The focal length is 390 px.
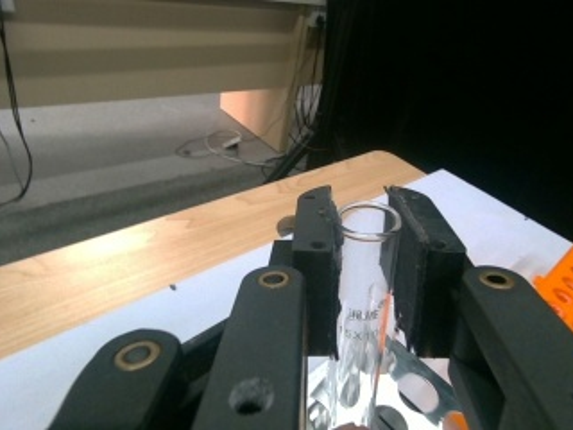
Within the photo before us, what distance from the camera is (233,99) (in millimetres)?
2129

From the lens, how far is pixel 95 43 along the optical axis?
4.139 ft

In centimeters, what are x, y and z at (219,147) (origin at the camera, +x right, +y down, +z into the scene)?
(-32.2, -32.8, 193.4)

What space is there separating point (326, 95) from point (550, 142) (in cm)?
73.2

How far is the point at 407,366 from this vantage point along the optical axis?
18.0 cm

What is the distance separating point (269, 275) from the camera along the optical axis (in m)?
0.076

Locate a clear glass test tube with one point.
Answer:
(359, 296)

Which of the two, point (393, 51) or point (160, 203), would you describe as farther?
point (160, 203)

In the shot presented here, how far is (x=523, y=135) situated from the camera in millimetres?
998

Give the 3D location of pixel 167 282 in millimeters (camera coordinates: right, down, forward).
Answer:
(-96, 55, 325)

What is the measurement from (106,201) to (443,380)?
4.942ft

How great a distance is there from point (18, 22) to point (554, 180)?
4.931 ft

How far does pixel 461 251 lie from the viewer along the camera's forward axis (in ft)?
0.247

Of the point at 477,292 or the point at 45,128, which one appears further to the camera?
the point at 45,128

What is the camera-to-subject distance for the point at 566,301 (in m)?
0.274

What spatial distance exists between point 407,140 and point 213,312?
117.8 cm

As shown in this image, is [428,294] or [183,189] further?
[183,189]

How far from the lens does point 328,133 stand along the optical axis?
1432mm
